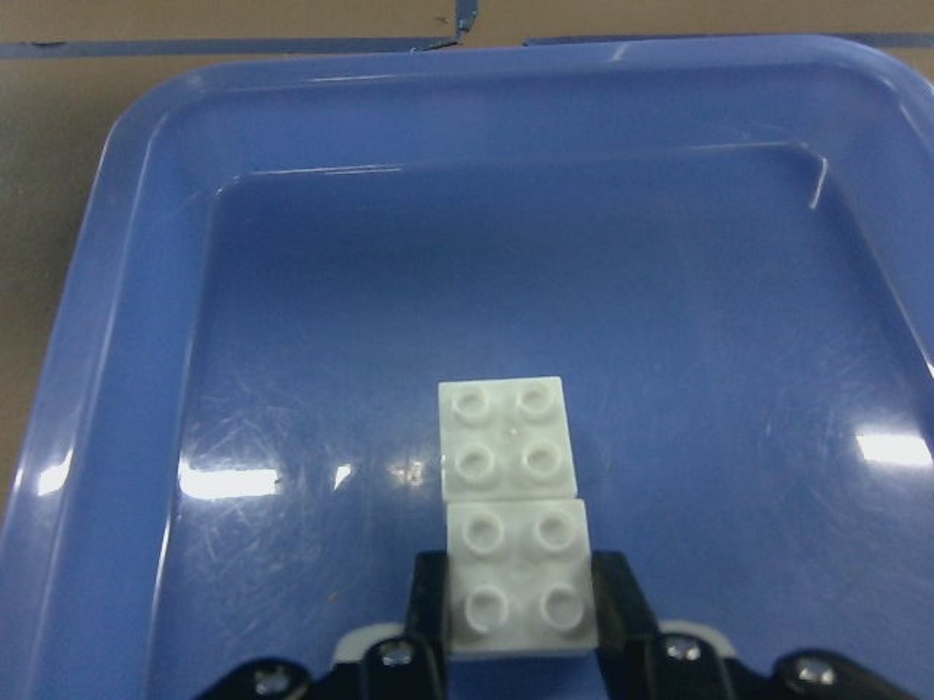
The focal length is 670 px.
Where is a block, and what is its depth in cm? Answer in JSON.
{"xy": [504, 426], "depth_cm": 16.6}
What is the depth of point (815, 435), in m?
0.19
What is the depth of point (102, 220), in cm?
19.2
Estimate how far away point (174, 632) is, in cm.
16.2
